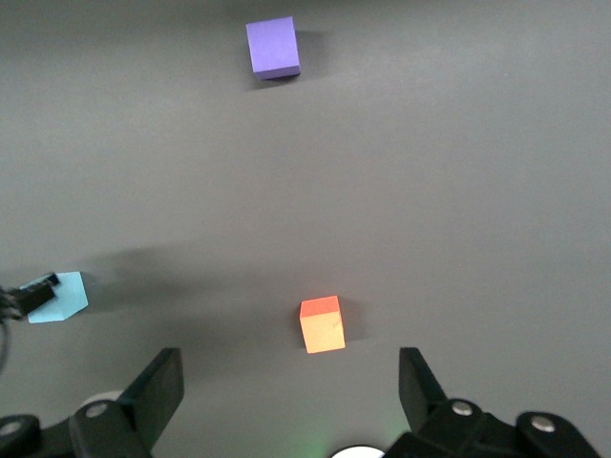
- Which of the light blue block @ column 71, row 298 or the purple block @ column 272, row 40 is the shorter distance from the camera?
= purple block
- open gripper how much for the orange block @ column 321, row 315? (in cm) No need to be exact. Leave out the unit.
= 6
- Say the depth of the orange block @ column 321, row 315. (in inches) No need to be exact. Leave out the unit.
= 22
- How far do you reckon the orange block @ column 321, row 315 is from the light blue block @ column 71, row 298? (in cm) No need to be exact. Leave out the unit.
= 41
